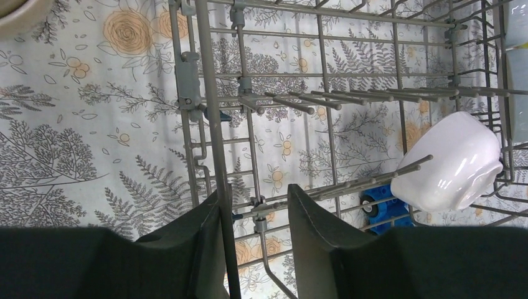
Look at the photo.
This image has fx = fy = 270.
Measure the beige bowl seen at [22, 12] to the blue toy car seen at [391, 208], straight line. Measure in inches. About 15.0 inches
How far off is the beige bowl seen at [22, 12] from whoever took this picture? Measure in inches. About 6.2 inches
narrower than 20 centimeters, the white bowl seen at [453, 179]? Yes
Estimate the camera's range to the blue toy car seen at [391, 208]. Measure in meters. About 0.333 meters
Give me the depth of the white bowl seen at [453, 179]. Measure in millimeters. About 232 millimeters
